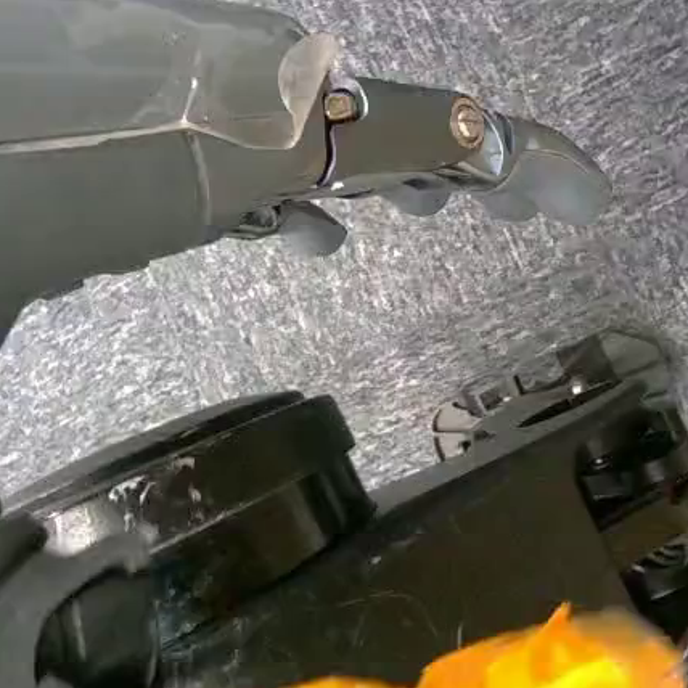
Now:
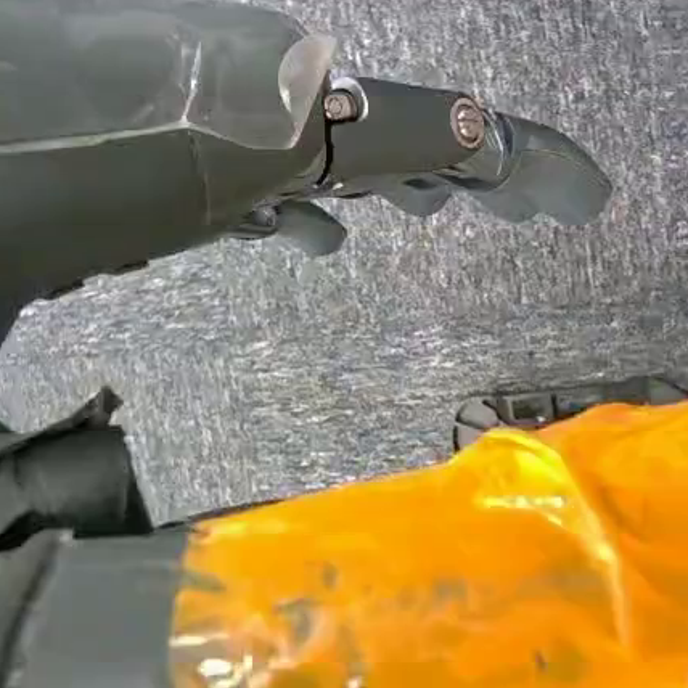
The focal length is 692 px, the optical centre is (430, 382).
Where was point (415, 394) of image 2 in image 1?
[391, 420]
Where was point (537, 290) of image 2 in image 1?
[474, 286]
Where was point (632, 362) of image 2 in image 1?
[579, 325]
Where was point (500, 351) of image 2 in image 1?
[456, 354]
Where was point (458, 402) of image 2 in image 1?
[432, 414]
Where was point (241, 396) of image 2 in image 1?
hidden
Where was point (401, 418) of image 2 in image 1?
[384, 448]
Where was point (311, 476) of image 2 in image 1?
hidden
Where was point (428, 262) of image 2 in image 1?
[368, 293]
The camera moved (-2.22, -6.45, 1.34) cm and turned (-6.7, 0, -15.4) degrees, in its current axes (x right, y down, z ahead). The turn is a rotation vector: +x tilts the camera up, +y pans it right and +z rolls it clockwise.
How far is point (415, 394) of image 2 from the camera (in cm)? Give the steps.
Match in image 1: (391, 420)
Lens distortion: small
Without the rotation = (391, 420) rotated by (6.7, 0, 15.4) degrees = (393, 328)
Shift in y = 328 − 394 = -66 px
Pixels from centre = 328 − 382 = -54 px
Depth = (focal length × move down − pixels from centre × move ahead) / shift = (692 × (-6.45) − (-54) × 1.34) / (-66) = (-4463.4 − (-72.36)) / (-66) = -4391.04 / (-66) = 66.5 cm
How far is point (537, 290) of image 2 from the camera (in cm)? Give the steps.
Match in image 1: (474, 286)
Lens distortion: small
Without the rotation = (474, 286) rotated by (6.7, 0, 15.4) degrees = (510, 218)
Shift in y = 218 − 290 = -72 px
Pixels from centre = 218 − 382 = -164 px
Depth = (focal length × move down − pixels from centre × move ahead) / shift = (692 × (-6.45) − (-164) × 1.34) / (-72) = (-4463.4 − (-219.76)) / (-72) = -4243.64 / (-72) = 58.9 cm
